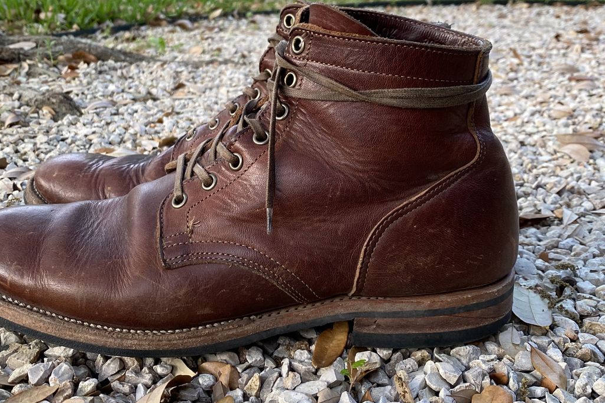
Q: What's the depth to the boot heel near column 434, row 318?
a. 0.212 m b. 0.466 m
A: b
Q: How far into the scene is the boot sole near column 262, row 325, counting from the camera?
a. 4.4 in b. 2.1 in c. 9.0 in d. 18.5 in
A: d
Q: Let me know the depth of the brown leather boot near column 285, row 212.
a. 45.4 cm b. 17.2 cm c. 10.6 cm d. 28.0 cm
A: a
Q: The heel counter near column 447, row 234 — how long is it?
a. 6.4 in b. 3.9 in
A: b
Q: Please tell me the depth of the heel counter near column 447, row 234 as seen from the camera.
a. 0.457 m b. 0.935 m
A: a
